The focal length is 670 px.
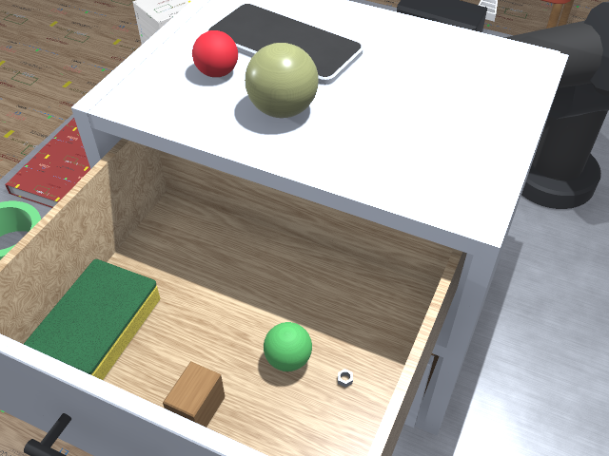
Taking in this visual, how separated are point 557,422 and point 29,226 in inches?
28.24

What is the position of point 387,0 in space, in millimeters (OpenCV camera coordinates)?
(343, -940, 2773)

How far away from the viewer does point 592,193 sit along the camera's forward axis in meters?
0.966

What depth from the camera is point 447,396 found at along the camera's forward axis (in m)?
0.673

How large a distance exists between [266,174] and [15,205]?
1.639ft

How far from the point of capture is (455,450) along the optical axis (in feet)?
2.388

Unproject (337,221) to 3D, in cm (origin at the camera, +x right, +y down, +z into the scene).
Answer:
(3.2, -0.6, 65.9)

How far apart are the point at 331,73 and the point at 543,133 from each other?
43.3cm

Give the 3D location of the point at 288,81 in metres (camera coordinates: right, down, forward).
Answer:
(-0.013, -0.121, 0.555)

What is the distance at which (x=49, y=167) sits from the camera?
1000 millimetres

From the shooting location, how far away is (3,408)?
567 millimetres

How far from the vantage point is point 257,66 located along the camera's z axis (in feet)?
1.841

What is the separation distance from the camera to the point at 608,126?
3.591ft

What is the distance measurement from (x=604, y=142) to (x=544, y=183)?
0.191 metres

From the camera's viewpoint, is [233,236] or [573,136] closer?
[233,236]

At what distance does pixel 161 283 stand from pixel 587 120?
58.9 centimetres

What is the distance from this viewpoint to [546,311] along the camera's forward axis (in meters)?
0.850

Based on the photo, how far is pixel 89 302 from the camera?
61.3cm

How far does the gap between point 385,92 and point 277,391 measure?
290 millimetres
